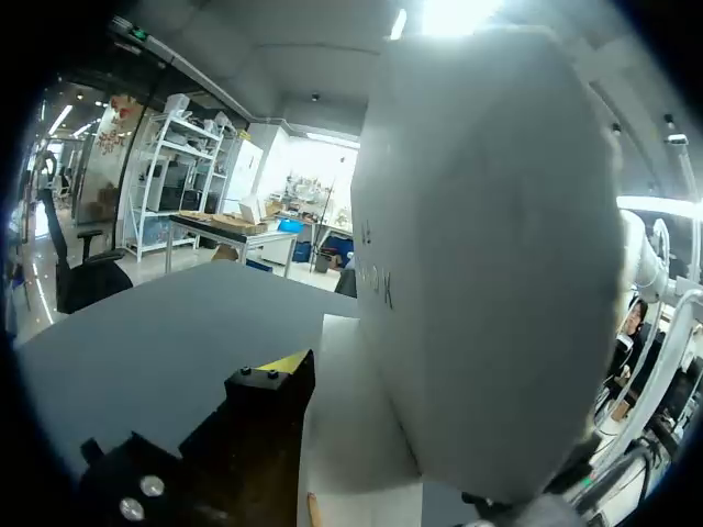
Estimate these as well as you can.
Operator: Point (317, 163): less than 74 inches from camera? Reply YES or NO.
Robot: NO.
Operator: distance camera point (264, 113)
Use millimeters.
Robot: Close to 3505 millimeters.
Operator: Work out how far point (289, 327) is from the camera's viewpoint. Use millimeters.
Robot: 448 millimeters from the camera.
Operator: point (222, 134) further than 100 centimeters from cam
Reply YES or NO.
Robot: YES.
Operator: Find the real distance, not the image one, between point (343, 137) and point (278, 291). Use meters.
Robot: Best guess: 4.256 meters.
